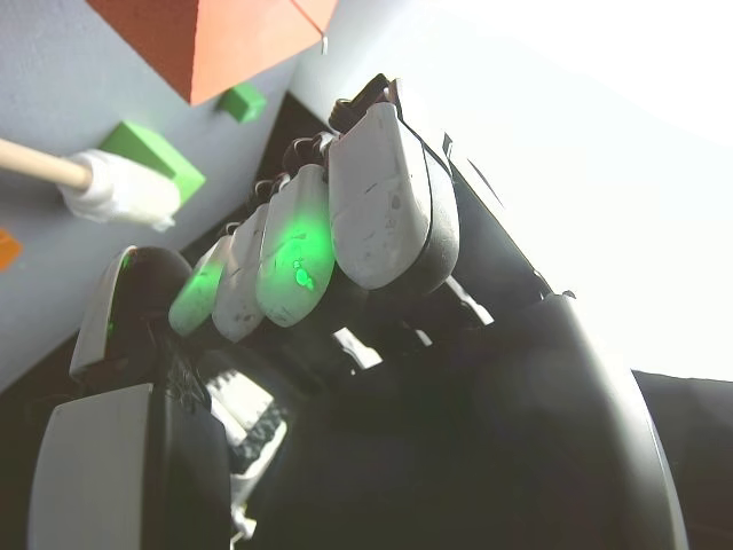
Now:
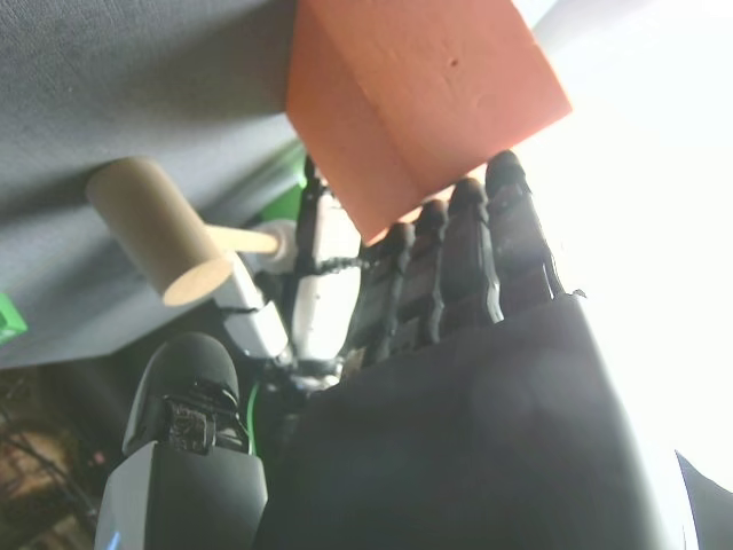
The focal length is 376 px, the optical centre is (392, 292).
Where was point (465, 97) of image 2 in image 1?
out of view
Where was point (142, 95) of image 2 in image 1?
out of view
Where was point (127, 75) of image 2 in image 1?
out of view
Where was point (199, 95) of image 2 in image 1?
out of view
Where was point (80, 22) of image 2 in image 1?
out of view
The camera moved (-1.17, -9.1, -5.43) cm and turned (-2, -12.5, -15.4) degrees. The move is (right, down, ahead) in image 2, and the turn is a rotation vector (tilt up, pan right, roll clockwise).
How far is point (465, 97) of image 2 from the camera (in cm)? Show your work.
Match in image 1: out of view, so can't triangulate
Depth ≈ 17.5 cm
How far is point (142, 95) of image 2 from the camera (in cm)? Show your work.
Match in image 1: out of view, so can't triangulate
Depth ≈ 16.3 cm
